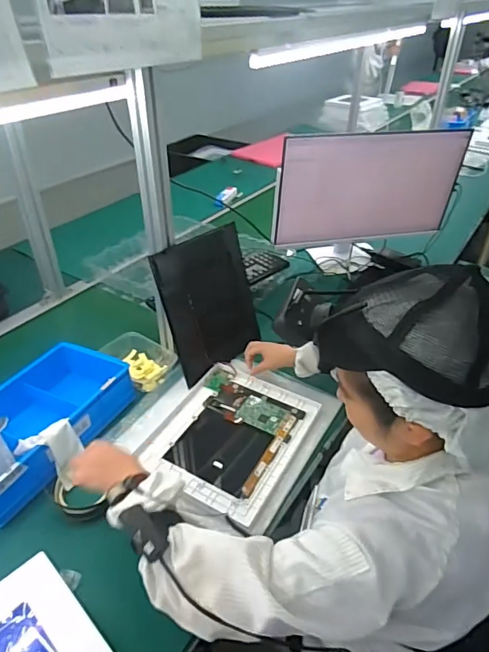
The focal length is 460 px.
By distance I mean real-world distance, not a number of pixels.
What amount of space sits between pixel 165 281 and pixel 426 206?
2.660 feet

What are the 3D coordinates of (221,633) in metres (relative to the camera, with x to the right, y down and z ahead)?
(-0.027, 0.371, 0.552)

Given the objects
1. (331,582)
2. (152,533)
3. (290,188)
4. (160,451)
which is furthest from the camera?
(290,188)

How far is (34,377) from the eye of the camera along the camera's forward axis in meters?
0.963

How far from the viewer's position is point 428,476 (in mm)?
550

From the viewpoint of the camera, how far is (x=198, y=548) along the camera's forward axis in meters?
0.560

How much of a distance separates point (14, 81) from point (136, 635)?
72.8 centimetres

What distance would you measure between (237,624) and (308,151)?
0.975 metres

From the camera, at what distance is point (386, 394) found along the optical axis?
504mm

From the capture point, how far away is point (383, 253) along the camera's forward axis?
4.462 feet

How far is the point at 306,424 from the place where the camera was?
2.880 feet

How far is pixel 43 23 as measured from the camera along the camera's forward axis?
54.6cm

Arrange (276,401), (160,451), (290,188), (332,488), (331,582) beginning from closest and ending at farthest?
(331,582), (332,488), (160,451), (276,401), (290,188)

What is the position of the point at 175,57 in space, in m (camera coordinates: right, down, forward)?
(-0.110, -0.429, 0.730)

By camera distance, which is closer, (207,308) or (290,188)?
(207,308)

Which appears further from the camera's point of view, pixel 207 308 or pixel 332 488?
pixel 207 308

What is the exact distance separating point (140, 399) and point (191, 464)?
45.6 cm

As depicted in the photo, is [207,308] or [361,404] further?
[207,308]

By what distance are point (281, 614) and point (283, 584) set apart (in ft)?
0.099

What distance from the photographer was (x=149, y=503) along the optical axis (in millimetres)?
615

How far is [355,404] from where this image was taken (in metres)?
0.559

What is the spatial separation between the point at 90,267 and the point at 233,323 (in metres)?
0.520

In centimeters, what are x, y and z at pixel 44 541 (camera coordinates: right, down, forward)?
(-30.8, 33.2, 70.4)
